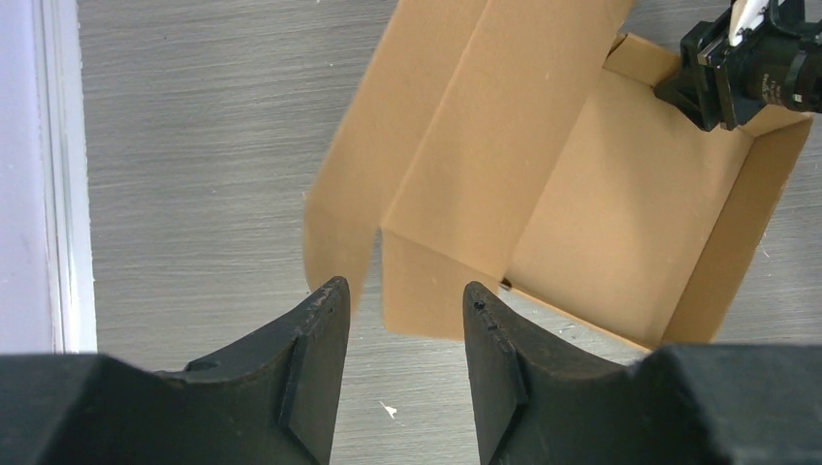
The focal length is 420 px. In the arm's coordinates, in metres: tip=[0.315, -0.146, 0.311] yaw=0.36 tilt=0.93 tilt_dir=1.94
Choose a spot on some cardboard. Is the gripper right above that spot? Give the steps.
Cardboard: pixel (600, 220)
Spot straight below the gripper: (413, 268)
Offset right in the image ≈ 0.196 m
Offset up in the image ≈ 0.049 m
Image right, in the arm's axes = (cos(yaw), sin(yaw)) = (cos(0.36), sin(0.36)) = (0.936, 0.352)
Image up, in the arm's axes = (-sin(yaw), cos(yaw)) = (-0.352, 0.936)
Move = offset right × image right + offset up × image up = 0.196 × (0.936, 0.352) + 0.049 × (-0.352, 0.936) = (0.166, 0.115) m
New position = tip + move = (0.315, -0.146) + (0.166, 0.115) = (0.481, -0.031) m
Length of the move = √(0.166² + 0.115²) = 0.202 m
Lined up (within 0.02 m)? 0.202 ≥ 0.02, so no
